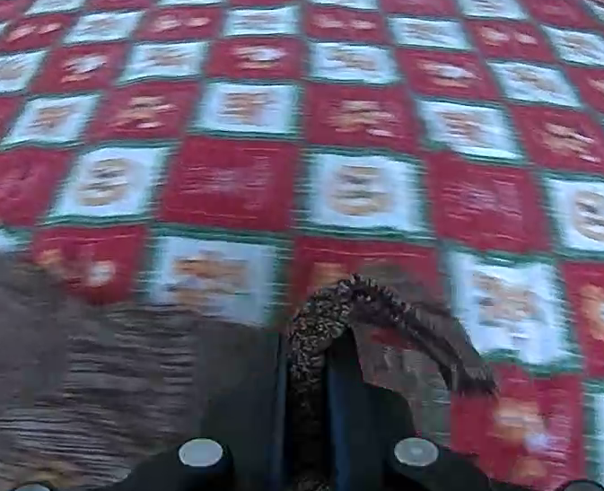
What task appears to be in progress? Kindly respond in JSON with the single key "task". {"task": "manipulating a piece of dark fabric with a gripper"}
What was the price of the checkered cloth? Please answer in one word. Unknown
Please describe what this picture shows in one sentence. A dark gripper holds a strip of dark, speckled fabric above a red and white checkered cloth with green borders and printed motifs, with a greyish-brown textile lying at the lower left.
How far does the camera sit from the bedspread seen at <383, 86>? Approximately 19.4 inches.
